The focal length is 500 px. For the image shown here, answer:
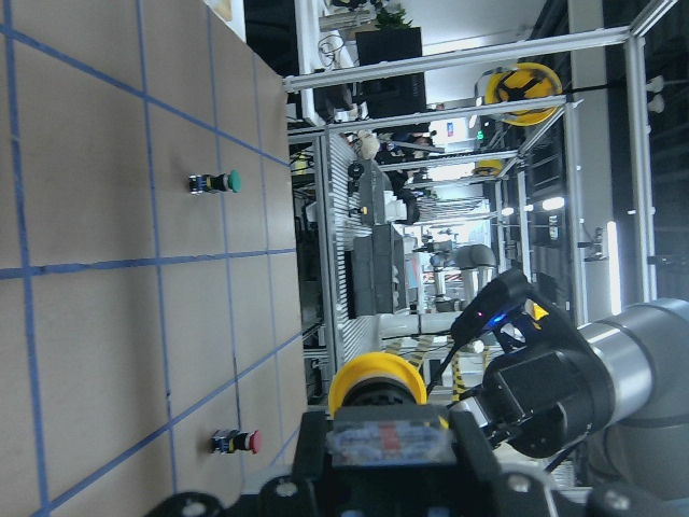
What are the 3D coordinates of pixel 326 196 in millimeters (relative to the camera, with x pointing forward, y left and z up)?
(2002, 83, 257)

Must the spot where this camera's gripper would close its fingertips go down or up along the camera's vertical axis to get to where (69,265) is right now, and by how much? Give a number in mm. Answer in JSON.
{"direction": "up", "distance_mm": 52}

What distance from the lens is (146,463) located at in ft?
2.202

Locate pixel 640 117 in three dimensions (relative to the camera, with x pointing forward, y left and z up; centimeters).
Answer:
(128.3, -75.3, 36.7)

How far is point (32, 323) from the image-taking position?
0.500 m

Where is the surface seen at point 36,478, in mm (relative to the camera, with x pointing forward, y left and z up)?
(490, 307, -215)

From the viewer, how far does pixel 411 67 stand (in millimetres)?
1340

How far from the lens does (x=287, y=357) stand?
51.48 inches

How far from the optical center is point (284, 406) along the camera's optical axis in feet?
4.106

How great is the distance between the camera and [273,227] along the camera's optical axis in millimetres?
1260

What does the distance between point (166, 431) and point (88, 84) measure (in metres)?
0.480

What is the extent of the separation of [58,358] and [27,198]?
6.67 inches

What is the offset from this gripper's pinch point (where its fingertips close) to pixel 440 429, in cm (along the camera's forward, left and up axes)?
(-1.5, -1.5, 0.9)

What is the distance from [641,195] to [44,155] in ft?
4.350

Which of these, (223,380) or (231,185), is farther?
(223,380)

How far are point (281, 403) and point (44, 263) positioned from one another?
2.631ft

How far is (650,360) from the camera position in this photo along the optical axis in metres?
0.375

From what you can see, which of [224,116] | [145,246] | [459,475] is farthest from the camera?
[224,116]

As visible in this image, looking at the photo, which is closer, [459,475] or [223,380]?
[459,475]

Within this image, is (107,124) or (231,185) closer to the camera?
(107,124)

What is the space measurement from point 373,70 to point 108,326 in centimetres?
101.2

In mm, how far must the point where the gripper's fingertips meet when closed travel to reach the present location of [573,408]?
208

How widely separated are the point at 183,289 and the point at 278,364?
484 mm

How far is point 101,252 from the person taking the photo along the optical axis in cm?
61.1

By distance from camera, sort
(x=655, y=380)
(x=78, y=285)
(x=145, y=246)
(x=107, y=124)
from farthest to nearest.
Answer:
(x=145, y=246), (x=107, y=124), (x=78, y=285), (x=655, y=380)

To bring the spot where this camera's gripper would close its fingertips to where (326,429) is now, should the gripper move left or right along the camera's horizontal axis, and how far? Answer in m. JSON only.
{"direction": "left", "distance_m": 0.018}

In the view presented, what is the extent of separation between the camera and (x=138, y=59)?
718 millimetres
